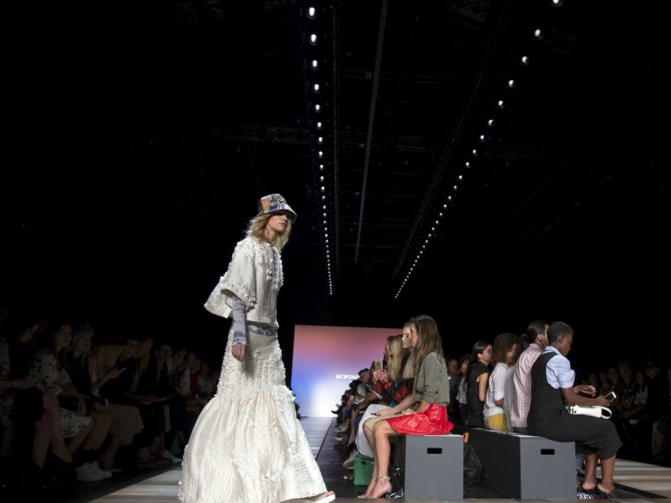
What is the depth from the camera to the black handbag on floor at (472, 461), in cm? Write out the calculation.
Edge pixels: (470, 445), (470, 485)
True size parallel to the image plane ~ 27.4 cm
Size in the image = 485 - 445 = 40 px
Focal length ~ 670 px
Depth = focal length * true size / size in the image = 670 * 27.4 / 40 = 458.9 cm
